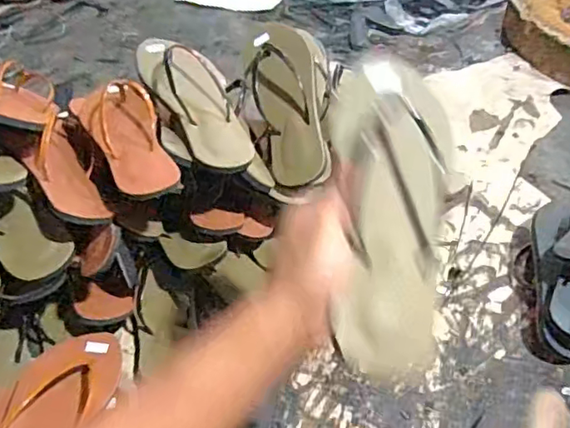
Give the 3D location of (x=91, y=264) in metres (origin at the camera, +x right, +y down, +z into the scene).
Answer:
(-0.218, 0.057, 0.653)

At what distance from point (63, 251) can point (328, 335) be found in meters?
0.40

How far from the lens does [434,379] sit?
67.6cm

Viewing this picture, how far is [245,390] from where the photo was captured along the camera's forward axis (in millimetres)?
353

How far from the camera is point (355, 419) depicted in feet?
2.12

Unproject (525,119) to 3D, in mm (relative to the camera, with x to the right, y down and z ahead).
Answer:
(433, -170, 991)

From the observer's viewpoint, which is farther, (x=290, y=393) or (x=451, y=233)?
(x=451, y=233)

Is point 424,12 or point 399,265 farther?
point 424,12

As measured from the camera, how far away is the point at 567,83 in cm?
106.2

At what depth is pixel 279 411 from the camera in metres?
0.66

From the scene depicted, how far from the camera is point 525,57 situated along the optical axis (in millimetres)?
1117

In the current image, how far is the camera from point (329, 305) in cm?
37.3

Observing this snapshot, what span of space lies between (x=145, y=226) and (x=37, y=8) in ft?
2.95

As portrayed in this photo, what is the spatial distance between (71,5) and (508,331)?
4.008ft

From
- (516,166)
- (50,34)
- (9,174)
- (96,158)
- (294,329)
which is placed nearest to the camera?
(294,329)

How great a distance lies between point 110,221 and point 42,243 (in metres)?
0.09

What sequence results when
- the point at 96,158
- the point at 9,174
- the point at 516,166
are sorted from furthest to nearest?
1. the point at 516,166
2. the point at 96,158
3. the point at 9,174

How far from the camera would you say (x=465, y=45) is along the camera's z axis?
45.88 inches

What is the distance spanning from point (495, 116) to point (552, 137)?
10.6 centimetres

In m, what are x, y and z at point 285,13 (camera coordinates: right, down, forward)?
(0.001, -0.459, 1.297)

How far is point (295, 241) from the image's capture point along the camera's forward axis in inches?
14.73

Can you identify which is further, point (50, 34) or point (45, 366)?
point (50, 34)

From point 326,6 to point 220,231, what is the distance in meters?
0.81
